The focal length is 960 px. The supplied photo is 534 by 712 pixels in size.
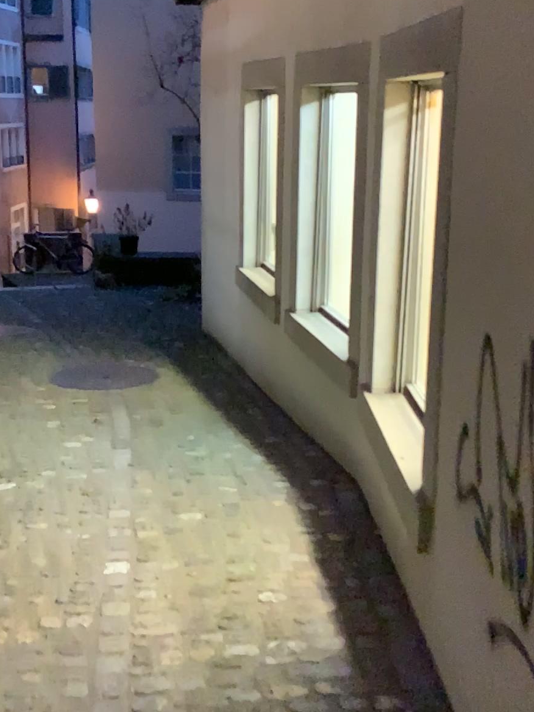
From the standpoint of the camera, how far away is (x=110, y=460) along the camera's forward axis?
172 inches

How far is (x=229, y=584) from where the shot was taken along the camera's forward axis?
3099 mm

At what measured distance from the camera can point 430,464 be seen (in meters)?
2.67

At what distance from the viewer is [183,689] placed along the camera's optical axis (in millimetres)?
2465

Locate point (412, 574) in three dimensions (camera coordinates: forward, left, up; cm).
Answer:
(286, -42, -64)

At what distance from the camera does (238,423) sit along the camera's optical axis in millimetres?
4970

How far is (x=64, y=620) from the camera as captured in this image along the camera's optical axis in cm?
285

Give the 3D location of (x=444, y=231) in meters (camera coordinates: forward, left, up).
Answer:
(2.53, -0.47, 0.33)

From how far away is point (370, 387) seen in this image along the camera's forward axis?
12.6 ft

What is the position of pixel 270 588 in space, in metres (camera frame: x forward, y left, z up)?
(3.07, -0.01, -0.73)

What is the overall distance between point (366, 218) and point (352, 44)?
2.26ft

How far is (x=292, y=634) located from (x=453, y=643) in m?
0.56

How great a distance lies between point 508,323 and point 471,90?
619 millimetres

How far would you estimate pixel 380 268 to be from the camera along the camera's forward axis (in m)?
3.81

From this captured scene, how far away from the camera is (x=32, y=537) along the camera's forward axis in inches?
136
